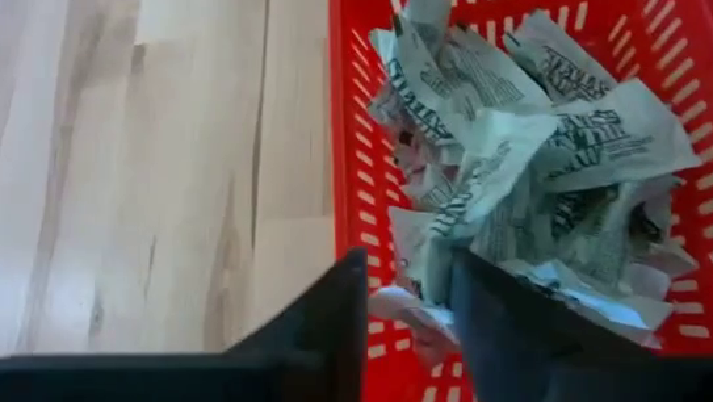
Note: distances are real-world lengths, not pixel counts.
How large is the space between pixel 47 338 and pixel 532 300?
0.24 m

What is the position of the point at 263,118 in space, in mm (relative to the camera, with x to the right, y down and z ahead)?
(-47, -42, 216)

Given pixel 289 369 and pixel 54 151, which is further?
pixel 54 151

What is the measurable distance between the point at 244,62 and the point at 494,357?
0.20 m

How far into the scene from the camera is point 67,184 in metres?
0.24

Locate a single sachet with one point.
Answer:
[401, 313]

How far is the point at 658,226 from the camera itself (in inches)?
5.05

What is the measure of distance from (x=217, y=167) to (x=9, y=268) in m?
0.13

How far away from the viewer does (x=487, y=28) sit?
0.553ft

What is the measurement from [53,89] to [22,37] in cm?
5.7

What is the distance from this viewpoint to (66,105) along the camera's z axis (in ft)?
0.84

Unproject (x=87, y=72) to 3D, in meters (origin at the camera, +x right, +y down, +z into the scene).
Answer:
(-0.163, -0.078, 0.260)

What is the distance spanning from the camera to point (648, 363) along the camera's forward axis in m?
0.04

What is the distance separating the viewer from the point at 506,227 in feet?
0.37

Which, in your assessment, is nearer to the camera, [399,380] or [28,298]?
[399,380]

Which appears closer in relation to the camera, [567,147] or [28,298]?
[567,147]

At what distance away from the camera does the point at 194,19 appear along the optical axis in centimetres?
24.7

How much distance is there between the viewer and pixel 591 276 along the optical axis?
0.12 m
